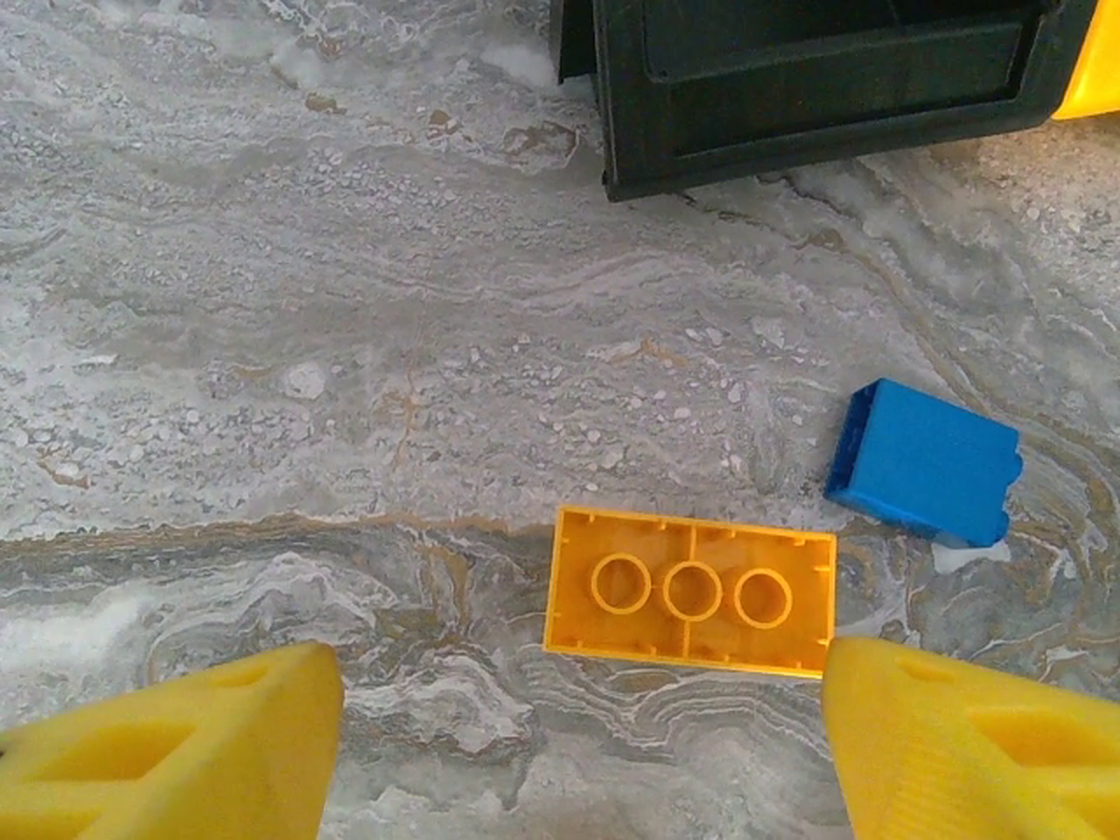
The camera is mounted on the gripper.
To check whether a tray fits between them, you run a ruler from the yellow lego seen at column 648, row 587 toward the blue lego seen at column 923, row 464. Which way in the picture does it point, left or right? right
Starting at the blue lego seen at column 923, row 464 and applying the offset to the yellow lego seen at column 648, row 587 twice, on which side of the yellow lego seen at column 648, row 587 do you land, left or right? left
